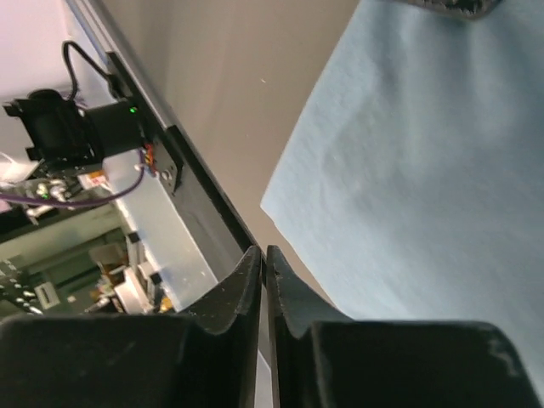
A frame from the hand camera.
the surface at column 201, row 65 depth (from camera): 10.7 inches.
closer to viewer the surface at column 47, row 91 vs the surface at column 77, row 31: The surface at column 47, row 91.
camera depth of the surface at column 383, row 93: 6.0 inches.
